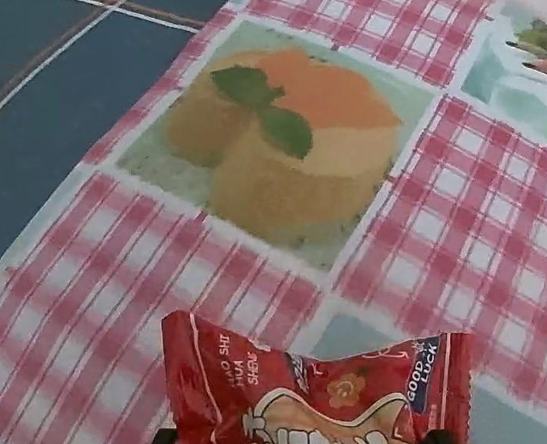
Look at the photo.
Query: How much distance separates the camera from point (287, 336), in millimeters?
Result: Approximately 173mm
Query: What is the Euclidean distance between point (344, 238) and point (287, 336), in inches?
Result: Approximately 1.9in
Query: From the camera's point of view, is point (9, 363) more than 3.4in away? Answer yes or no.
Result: Yes
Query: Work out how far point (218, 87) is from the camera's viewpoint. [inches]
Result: Approximately 9.4in
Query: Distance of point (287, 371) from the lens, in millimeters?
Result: Approximately 112mm
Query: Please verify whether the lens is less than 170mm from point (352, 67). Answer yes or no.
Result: No
